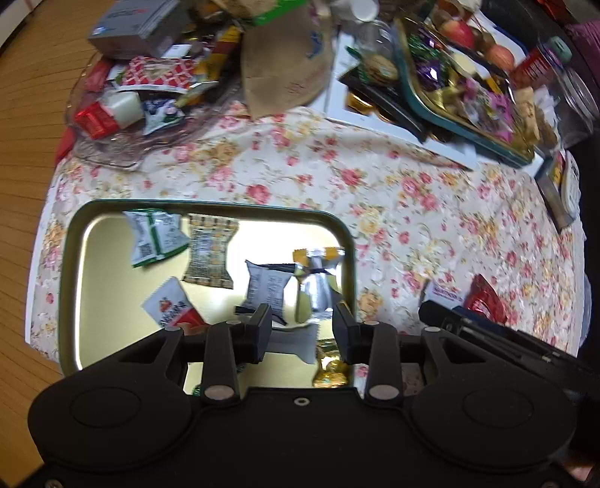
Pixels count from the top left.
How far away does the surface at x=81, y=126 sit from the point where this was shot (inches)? 9.3 inches
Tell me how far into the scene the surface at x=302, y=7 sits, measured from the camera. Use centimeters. 21.2 centimeters
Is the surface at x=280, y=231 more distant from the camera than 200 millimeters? yes
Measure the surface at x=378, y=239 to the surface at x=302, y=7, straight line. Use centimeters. 27.1 centimeters
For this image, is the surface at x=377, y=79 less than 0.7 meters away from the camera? yes
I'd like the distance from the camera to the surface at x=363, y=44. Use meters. 0.311 meters
